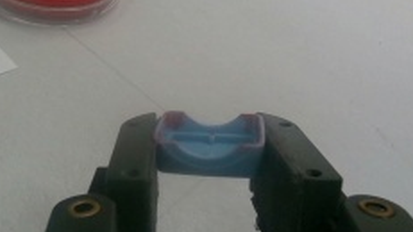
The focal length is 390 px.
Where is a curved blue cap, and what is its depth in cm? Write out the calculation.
Pixel: (209, 143)
Edges: (156, 141), (263, 146)
Apparent size = √((263 − 156)² + (146 − 141)²) = 107 px
Physical size ≈ 2.2 cm
Distance = focal length × physical size ÷ apparent size = 390 × 2.2 ÷ 107 = 8.0 cm
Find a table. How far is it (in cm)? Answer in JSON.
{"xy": [329, 45], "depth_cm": 26.1}
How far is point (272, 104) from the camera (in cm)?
20.7
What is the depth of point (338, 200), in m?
0.069
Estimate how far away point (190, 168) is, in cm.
8.0
